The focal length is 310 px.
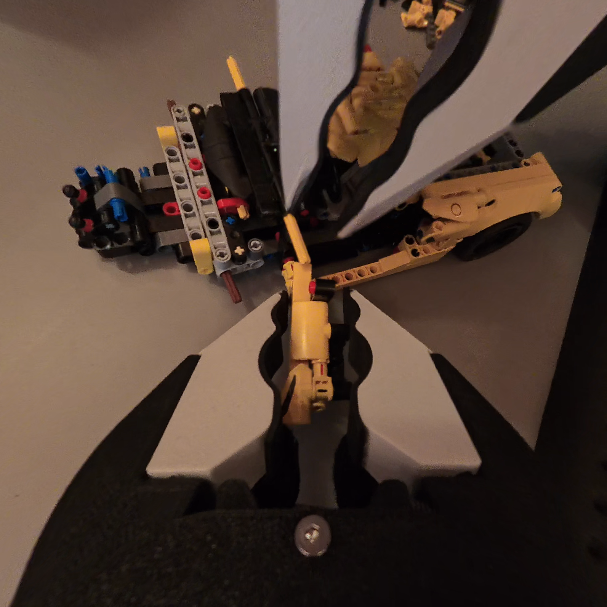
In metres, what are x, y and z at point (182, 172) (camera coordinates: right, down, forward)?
(-0.055, -0.060, 0.150)

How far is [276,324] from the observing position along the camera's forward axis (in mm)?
114

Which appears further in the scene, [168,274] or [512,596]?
[168,274]

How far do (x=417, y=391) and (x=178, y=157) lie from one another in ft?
0.483

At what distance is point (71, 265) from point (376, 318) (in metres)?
0.147

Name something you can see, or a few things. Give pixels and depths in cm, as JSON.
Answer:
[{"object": "yellow brick sub-assembly", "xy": [308, 336], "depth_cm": 12.1}, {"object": "partly built toy car chassis", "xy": [191, 201], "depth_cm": 14.6}]

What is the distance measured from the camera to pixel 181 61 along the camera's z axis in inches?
8.34

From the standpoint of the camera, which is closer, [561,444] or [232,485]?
[232,485]

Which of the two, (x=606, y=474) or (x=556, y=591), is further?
(x=606, y=474)

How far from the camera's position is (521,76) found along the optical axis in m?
0.075

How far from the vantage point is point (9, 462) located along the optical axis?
0.125 metres

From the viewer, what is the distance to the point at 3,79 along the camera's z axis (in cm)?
18.3

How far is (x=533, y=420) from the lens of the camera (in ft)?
0.570

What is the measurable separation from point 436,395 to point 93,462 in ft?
0.263

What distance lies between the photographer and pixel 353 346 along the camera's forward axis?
0.357 feet

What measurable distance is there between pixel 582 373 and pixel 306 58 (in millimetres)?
222

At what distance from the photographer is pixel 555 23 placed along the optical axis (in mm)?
68

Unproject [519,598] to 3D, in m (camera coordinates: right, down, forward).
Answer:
(0.031, 0.042, 0.039)
